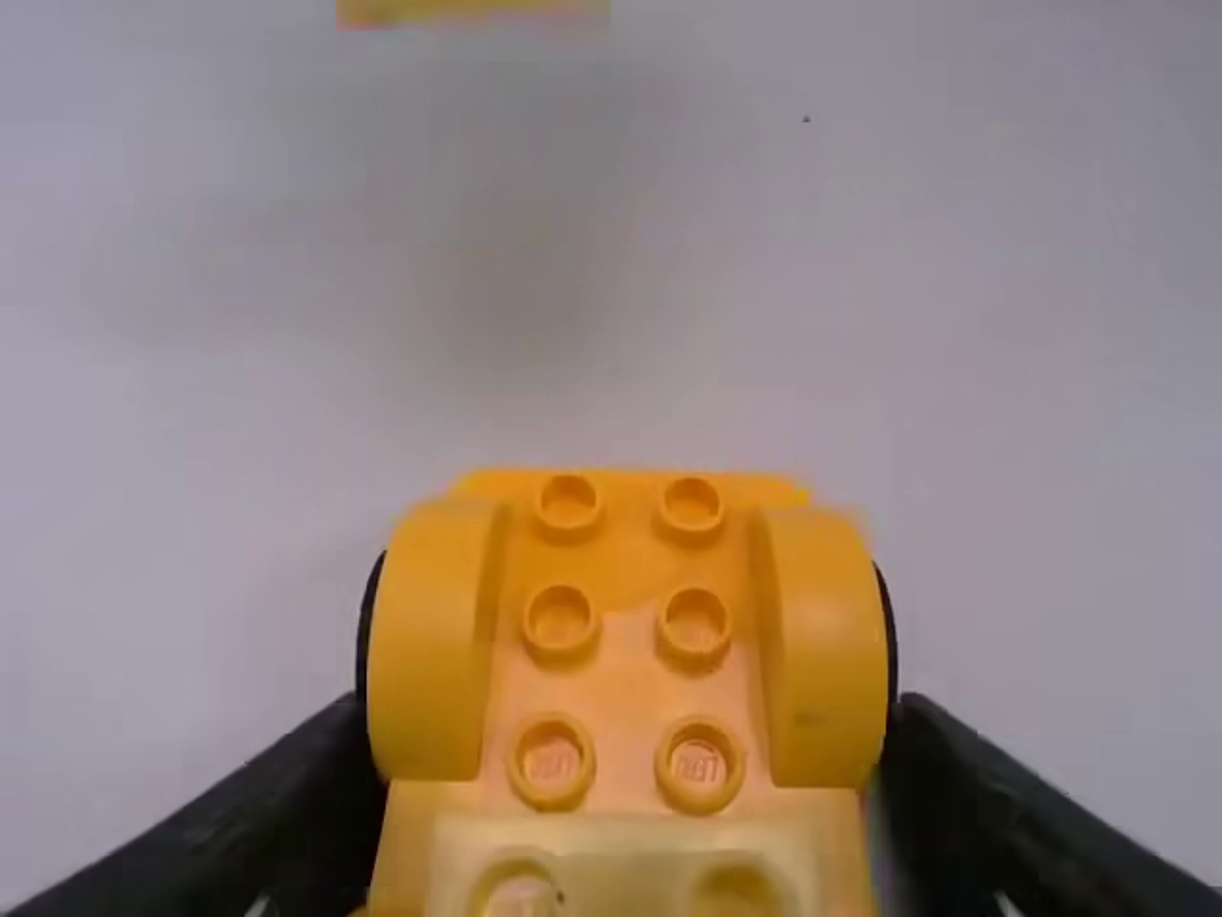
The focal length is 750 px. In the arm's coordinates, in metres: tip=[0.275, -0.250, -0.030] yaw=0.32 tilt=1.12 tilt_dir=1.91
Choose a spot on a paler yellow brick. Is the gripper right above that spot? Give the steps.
Paler yellow brick: at (623, 862)
Going straight down, the gripper lands at: (631, 736)
Error right in the picture: about 0.000 m
Error up in the picture: about -0.018 m
Picture right, in the arm's axes = (cos(yaw), sin(yaw)) = (cos(0.32), sin(0.32)) = (0.949, 0.315)
Picture up, in the arm's axes = (-sin(yaw), cos(yaw)) = (-0.315, 0.949)
Move = error right * picture right + error up * picture up = 0.000 * (0.949, 0.315) + (-0.018) * (-0.315, 0.949) = (0.006, -0.017) m
New position = tip + move = (0.275, -0.250) + (0.006, -0.017) = (0.281, -0.267) m
Length of the move = sqrt(0.006^2 + (-0.017)^2) = 0.018 m
Lined up (within 0.02 m)? 0.018 < 0.02, so yes
